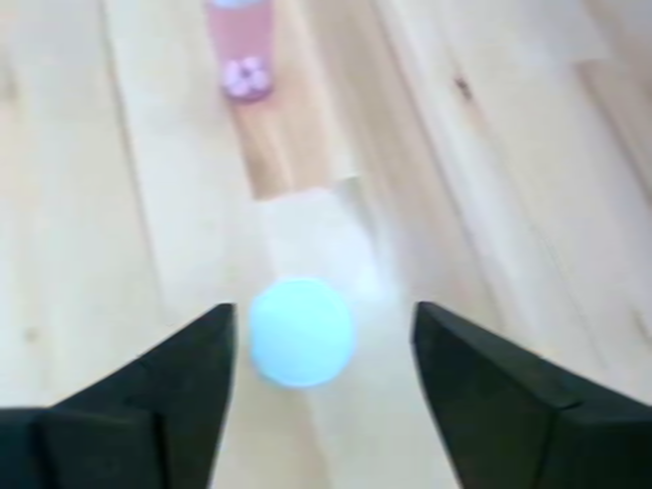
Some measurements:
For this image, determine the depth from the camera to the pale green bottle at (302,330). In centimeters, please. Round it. Roughly 10 centimeters
